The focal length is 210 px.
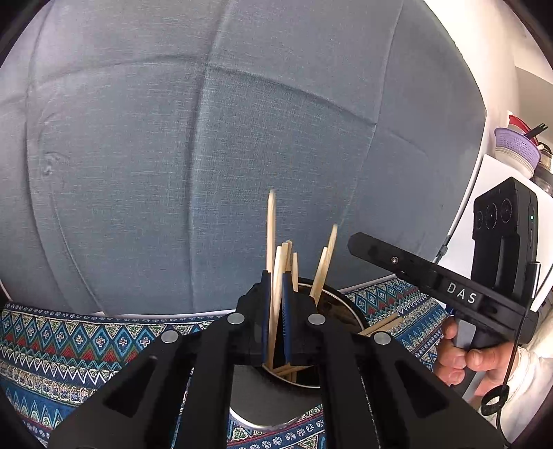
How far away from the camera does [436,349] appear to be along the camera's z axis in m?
0.30

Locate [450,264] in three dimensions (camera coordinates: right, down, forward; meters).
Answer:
(0.685, 0.152, 0.613)

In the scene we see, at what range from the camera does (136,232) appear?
0.610 feet

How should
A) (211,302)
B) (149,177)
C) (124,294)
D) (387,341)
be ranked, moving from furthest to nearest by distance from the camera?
(211,302), (124,294), (149,177), (387,341)

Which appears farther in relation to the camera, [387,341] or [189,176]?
[189,176]

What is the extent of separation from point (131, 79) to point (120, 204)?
0.383 ft

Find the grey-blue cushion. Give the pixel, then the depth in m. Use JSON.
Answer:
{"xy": [207, 138], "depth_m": 0.169}

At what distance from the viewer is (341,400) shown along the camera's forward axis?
0.134 ft

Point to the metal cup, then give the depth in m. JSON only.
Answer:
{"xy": [349, 306], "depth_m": 0.171}

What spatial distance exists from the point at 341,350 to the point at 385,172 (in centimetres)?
28.7

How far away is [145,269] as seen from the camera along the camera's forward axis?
0.698 ft

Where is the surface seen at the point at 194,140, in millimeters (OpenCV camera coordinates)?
(-70, -74, 165)

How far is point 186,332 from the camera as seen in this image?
0.843 ft

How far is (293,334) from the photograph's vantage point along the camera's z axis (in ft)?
0.24

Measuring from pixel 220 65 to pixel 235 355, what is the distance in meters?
0.20

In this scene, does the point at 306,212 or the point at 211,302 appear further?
the point at 211,302

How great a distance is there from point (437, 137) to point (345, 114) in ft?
0.83

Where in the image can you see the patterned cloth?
[69,345]

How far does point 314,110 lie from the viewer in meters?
0.19

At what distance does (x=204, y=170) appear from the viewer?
0.18 metres
